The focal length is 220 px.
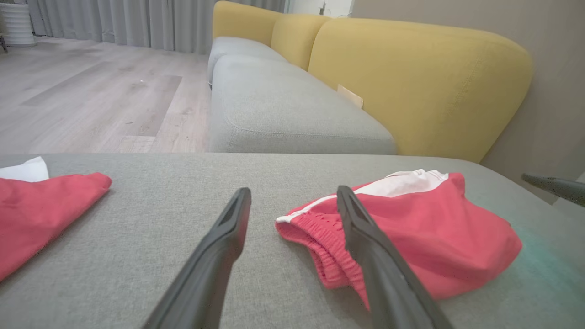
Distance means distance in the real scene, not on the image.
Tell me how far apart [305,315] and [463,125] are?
73.0 cm

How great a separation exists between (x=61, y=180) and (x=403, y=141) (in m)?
0.823

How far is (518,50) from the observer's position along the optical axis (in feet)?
1.909

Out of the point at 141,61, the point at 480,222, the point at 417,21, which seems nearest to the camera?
the point at 480,222

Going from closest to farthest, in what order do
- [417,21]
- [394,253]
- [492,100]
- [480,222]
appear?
[394,253] < [480,222] < [492,100] < [417,21]

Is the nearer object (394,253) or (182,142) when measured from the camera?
(394,253)

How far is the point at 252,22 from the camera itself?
239.7 centimetres

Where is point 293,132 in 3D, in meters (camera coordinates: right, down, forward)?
(0.003, -0.110, 0.593)

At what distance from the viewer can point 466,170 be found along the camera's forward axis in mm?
505

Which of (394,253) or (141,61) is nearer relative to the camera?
(394,253)

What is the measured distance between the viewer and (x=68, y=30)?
2.607 metres

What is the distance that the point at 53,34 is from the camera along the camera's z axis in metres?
2.576

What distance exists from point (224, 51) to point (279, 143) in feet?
4.279

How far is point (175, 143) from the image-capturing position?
42.57 inches

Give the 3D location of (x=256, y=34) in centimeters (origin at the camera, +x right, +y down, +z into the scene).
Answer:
(-40.8, -157.0, 246.1)

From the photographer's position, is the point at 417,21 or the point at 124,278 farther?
the point at 417,21

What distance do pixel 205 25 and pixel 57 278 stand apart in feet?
12.251

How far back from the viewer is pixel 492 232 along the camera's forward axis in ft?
0.800

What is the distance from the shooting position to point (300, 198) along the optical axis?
0.287 meters

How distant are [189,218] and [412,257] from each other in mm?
220

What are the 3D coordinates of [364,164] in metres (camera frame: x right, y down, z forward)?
(0.134, -0.018, 0.419)

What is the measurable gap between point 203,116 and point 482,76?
1355mm

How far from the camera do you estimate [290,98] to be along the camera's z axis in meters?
0.721
